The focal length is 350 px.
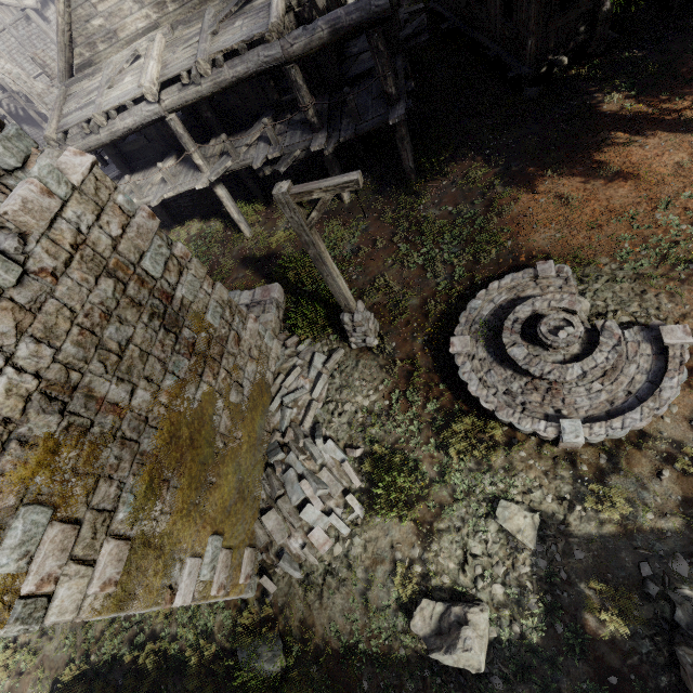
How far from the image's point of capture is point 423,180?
11602 mm

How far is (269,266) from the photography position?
41.9 ft

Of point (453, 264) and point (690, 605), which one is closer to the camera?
point (690, 605)

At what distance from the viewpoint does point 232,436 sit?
299 inches

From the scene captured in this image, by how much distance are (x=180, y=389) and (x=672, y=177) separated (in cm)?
1217

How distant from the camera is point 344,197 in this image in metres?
12.6

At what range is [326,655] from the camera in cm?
661

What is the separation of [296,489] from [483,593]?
4.13 metres

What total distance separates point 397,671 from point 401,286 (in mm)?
8485

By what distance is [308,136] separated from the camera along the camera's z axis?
35.8 feet

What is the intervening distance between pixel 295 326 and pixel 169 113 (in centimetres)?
772

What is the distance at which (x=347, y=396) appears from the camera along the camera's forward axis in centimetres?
904

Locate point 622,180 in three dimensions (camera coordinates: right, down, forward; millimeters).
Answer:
(7065, -4261, 8883)

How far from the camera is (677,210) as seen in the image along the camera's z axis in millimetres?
7977

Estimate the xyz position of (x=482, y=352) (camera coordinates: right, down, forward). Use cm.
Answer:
(305, 13, 779)

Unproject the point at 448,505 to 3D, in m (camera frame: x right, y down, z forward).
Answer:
(2.07, 3.21, 7.01)

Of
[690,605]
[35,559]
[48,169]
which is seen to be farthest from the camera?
[690,605]

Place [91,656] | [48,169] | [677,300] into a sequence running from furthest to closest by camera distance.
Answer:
1. [91,656]
2. [677,300]
3. [48,169]

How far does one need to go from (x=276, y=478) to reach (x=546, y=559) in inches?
221

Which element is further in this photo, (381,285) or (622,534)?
(381,285)

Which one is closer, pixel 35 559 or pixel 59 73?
pixel 35 559

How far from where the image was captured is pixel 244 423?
8.02m

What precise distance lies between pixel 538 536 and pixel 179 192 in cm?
1461
